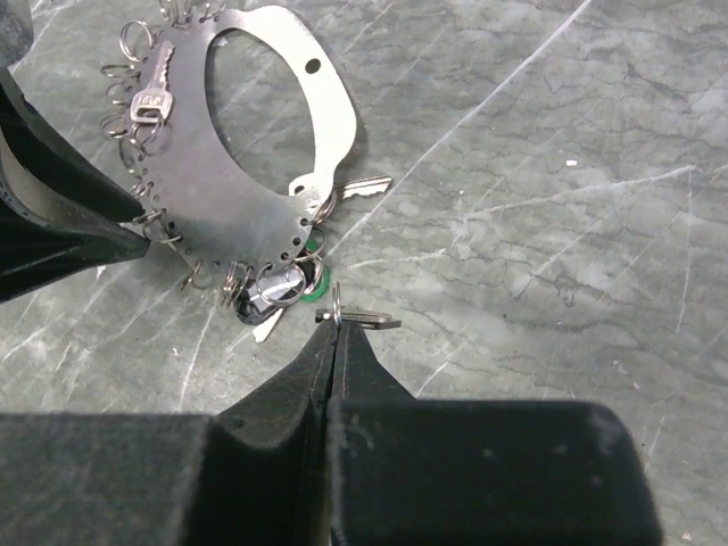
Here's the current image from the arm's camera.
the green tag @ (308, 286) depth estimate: 23.8 centimeters
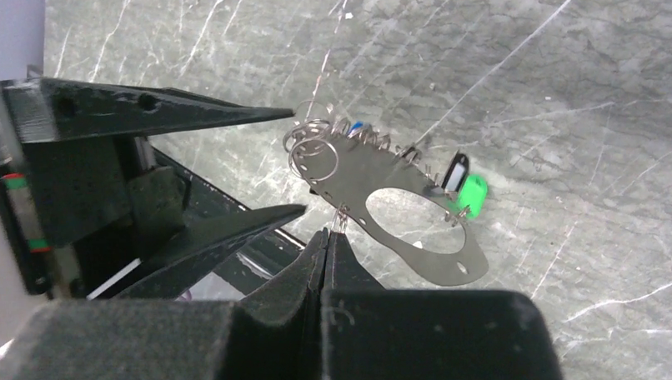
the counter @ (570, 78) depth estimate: 29.0 centimeters
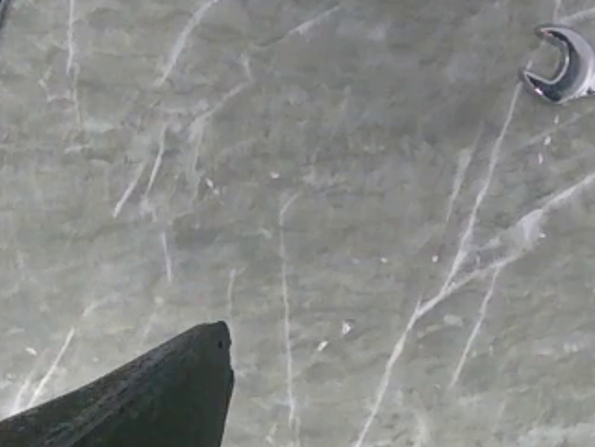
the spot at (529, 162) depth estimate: 35.7 centimeters
